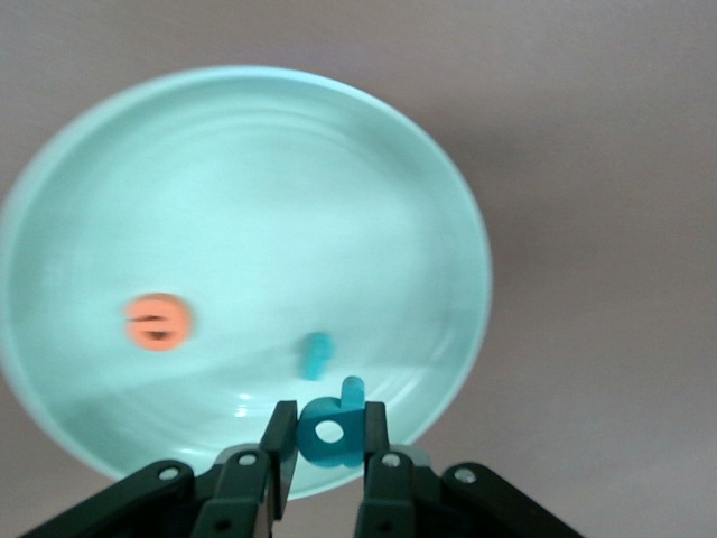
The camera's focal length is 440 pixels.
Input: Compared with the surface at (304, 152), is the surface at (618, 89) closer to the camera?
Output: No.
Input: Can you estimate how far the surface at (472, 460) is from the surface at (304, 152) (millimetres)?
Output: 216 mm.
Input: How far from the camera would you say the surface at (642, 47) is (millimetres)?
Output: 204 mm.
